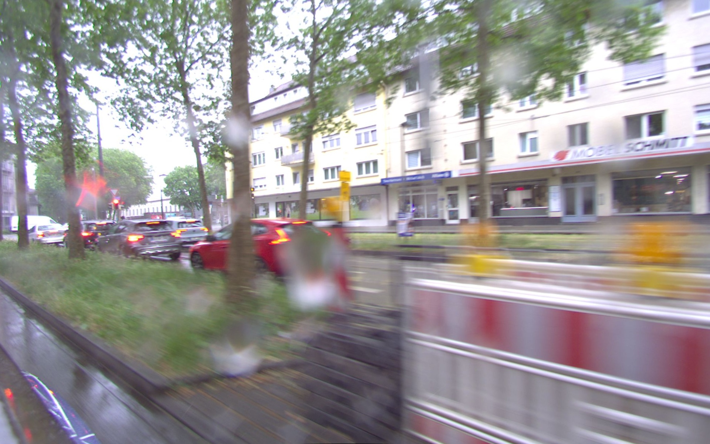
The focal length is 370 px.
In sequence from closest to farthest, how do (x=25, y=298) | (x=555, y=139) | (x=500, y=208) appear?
(x=25, y=298), (x=555, y=139), (x=500, y=208)

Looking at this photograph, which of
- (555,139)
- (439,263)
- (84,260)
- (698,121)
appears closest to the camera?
(439,263)

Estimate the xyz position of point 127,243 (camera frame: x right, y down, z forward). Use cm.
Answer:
(-719, 72, 1194)

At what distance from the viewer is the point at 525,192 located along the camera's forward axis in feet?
84.4

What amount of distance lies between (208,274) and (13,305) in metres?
4.04

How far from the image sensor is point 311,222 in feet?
26.9

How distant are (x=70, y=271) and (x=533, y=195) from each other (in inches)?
1019

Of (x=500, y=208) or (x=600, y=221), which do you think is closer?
(x=600, y=221)

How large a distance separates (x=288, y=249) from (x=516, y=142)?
2012 cm

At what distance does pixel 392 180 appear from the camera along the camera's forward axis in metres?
27.8

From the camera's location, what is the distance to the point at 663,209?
73.1ft

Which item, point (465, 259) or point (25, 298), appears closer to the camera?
point (25, 298)

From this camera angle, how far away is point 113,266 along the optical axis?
9.20m

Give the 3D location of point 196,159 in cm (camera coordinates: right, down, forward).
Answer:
(-861, -335, 2082)

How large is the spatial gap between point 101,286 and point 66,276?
3583mm

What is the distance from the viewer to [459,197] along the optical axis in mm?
25661

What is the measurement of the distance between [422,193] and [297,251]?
26.6 meters

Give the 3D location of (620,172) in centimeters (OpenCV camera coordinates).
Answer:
(1442, -250, 1964)

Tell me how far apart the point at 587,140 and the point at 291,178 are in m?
25.1

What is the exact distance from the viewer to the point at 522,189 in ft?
85.5

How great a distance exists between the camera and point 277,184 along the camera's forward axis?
38667mm

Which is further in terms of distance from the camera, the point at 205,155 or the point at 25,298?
the point at 205,155

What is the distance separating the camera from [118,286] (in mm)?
7000
